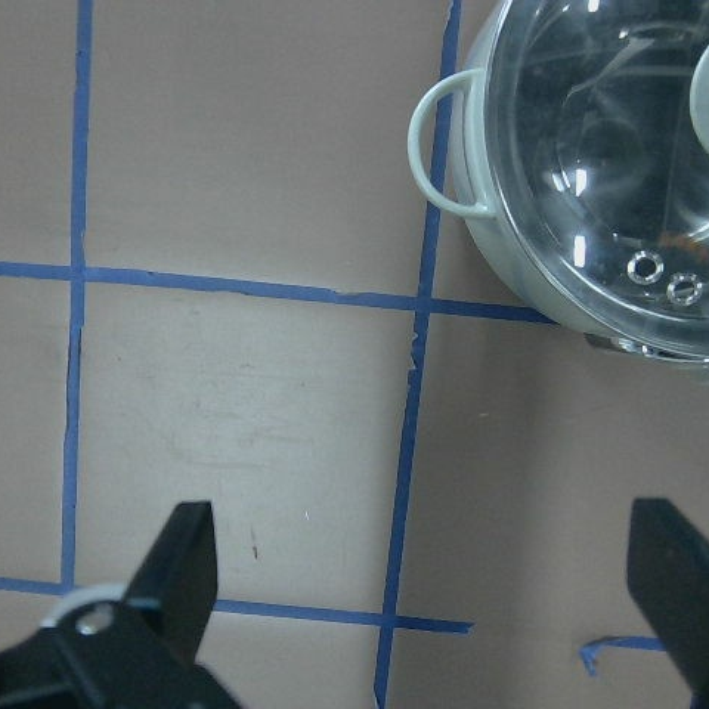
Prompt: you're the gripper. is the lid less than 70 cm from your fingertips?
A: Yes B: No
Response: A

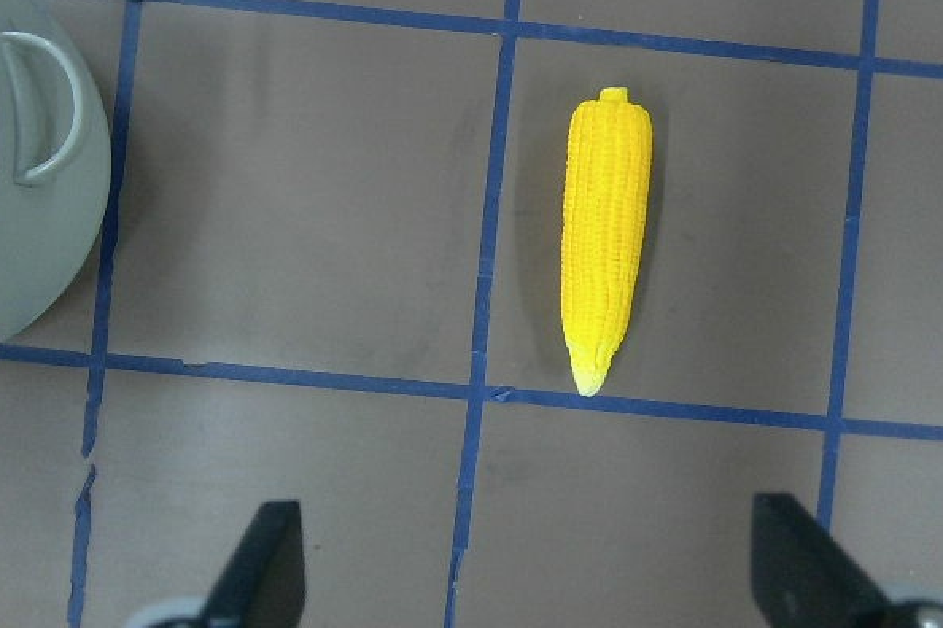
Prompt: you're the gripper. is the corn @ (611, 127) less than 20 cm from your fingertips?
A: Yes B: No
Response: B

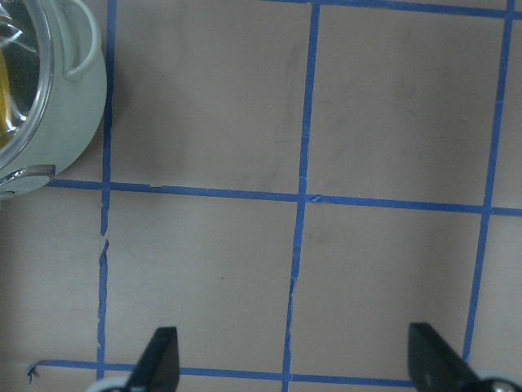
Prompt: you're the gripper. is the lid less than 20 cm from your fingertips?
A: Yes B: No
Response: B

